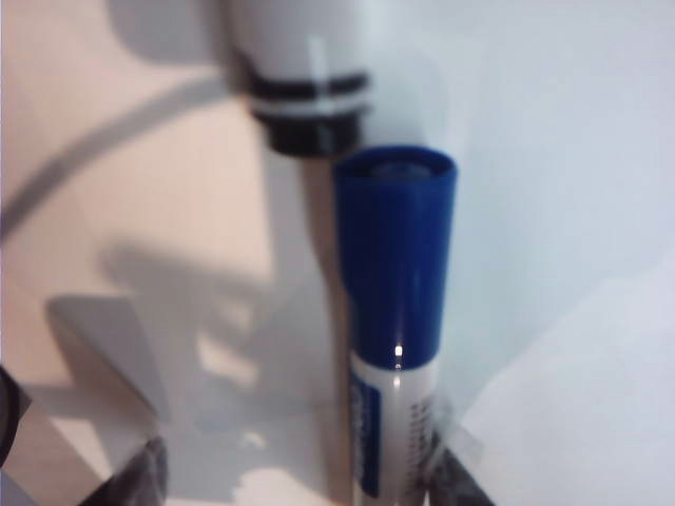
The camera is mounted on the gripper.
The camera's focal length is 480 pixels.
- Is the blue marker at pixel (398, 316) further left than the gripper is? (Y/N)
- N
